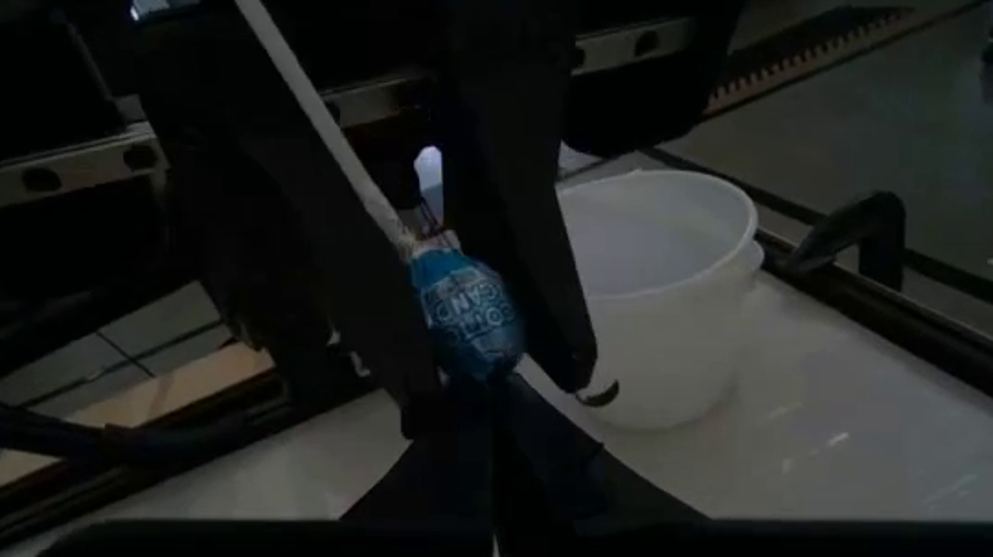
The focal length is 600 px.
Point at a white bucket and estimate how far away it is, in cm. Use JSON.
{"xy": [661, 293], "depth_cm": 30.3}
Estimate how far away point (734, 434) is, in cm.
35.3
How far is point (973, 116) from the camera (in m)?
2.081
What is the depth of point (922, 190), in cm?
184.5
